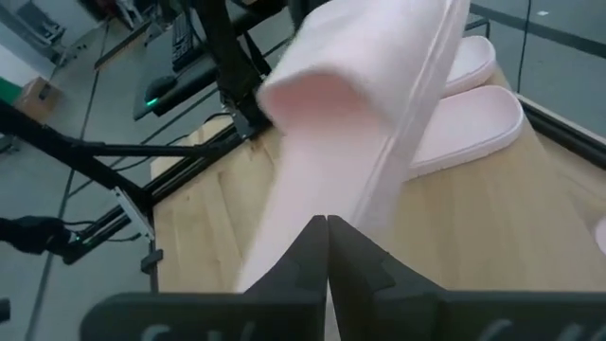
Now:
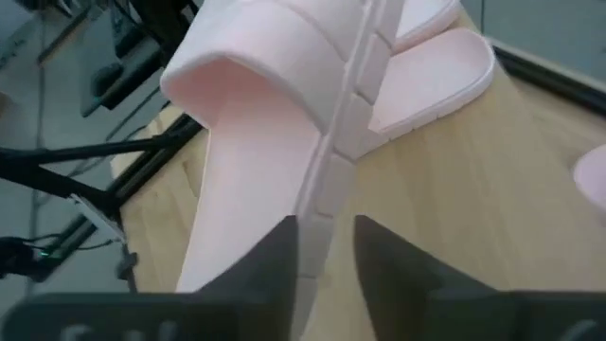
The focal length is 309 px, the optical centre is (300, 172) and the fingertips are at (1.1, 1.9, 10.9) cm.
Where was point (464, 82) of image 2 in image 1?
[492, 133]
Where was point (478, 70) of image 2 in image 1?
[506, 124]
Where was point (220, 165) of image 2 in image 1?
[292, 166]
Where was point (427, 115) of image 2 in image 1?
[455, 157]
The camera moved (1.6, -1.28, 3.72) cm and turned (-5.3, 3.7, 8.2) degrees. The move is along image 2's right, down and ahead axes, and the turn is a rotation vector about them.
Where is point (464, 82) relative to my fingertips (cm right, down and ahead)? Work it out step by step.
Same point in image 1: (492, 133)
Lens distortion: small
With the camera's turn undone = (492, 133) rotated by (5.3, -3.7, -8.2) degrees = (460, 80)
Shift in x = 460 − 464 = -4 px, too small to triangulate
Estimated depth ≈ 27.9 cm
Right of the camera ≈ 15.0 cm
Down from the camera ≈ -8.2 cm
Offset = (right, down, depth) − fingertips = (15.0, -8.2, 27.9) − (1.1, 1.9, 10.9) = (13.9, -10.1, 17.0) cm
Between the fingers? no
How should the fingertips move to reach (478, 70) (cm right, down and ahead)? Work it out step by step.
Same point in image 1: (506, 124)
Lens distortion: small
With the camera's turn undone = (506, 124) rotated by (5.3, -3.7, -8.2) degrees = (472, 70)
Shift in x = 472 − 478 = -6 px, too small to triangulate
Estimated depth ≈ 27.7 cm
Right of the camera ≈ 16.2 cm
Down from the camera ≈ -9.3 cm
Offset = (right, down, depth) − fingertips = (16.2, -9.3, 27.7) − (1.1, 1.9, 10.9) = (15.1, -11.2, 16.8) cm
Between the fingers? no
